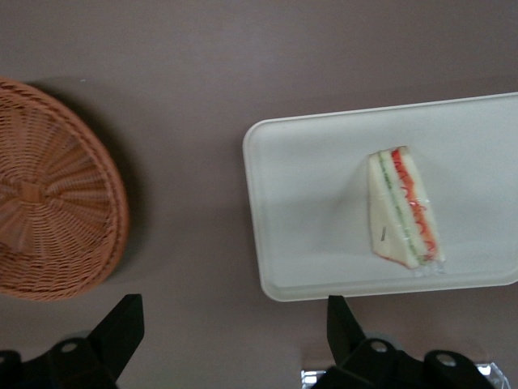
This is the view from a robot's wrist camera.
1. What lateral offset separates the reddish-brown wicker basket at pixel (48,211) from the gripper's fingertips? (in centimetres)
Left 27.8 centimetres
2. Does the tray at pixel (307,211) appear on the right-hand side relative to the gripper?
Yes
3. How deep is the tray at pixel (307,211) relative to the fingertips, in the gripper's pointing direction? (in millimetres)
262 millimetres
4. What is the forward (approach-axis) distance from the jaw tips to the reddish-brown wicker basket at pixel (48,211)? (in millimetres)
270 millimetres
